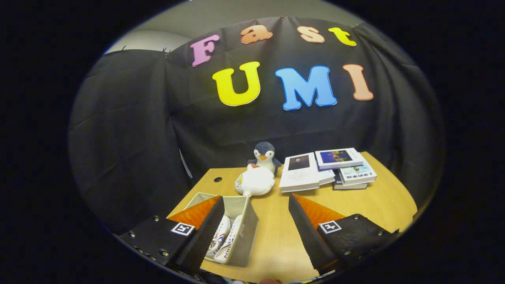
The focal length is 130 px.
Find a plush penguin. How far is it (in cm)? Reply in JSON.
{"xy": [265, 161], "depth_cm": 65.1}
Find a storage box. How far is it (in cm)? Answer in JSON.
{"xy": [237, 203], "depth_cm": 37.8}
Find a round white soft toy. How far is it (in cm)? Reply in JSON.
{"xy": [255, 182], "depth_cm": 54.7}
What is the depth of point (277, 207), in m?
0.475
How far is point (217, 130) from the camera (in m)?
0.901
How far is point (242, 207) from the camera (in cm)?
38.3
